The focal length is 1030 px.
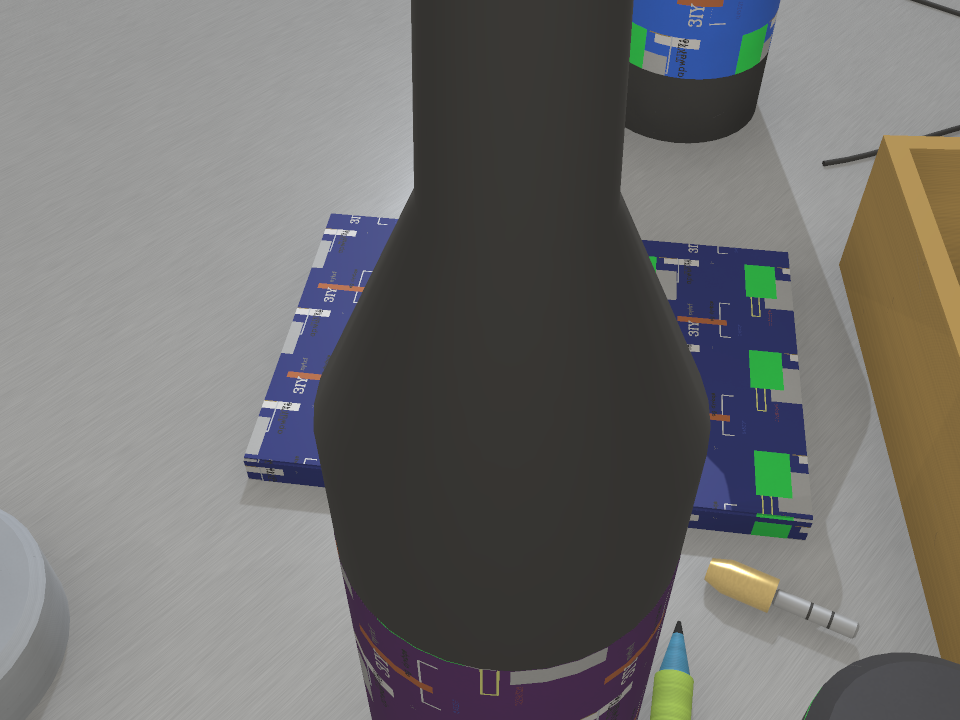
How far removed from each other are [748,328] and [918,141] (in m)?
0.105

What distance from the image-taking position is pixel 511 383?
159 millimetres

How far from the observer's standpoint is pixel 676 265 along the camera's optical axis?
1.566 feet

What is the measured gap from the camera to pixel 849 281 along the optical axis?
47.9 cm

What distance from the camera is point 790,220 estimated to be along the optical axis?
0.518 metres

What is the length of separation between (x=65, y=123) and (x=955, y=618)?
1.653 feet

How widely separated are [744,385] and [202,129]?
13.01 inches

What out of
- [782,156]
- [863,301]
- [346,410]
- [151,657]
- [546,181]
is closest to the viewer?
[546,181]

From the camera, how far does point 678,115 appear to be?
54.9 centimetres

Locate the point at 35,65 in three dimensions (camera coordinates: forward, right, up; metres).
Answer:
(0.616, -0.265, 0.176)

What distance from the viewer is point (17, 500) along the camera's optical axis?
16.07 inches

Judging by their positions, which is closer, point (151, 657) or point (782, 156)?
point (151, 657)

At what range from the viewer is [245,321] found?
0.473 meters

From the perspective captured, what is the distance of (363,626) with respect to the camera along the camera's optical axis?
22.1 centimetres

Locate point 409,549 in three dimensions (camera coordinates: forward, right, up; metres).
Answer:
(0.177, -0.012, -0.032)

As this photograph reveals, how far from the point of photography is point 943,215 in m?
0.460

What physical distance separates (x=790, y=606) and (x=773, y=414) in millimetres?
84

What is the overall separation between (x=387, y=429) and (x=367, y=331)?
1.7 cm

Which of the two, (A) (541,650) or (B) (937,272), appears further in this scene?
(B) (937,272)

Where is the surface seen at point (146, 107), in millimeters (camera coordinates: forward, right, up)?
(587, -189, 143)

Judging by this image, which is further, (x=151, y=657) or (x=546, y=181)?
(x=151, y=657)

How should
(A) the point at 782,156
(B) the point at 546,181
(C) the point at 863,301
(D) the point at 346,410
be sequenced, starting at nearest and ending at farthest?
(B) the point at 546,181 → (D) the point at 346,410 → (C) the point at 863,301 → (A) the point at 782,156

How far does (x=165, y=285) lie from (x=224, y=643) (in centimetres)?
19.2
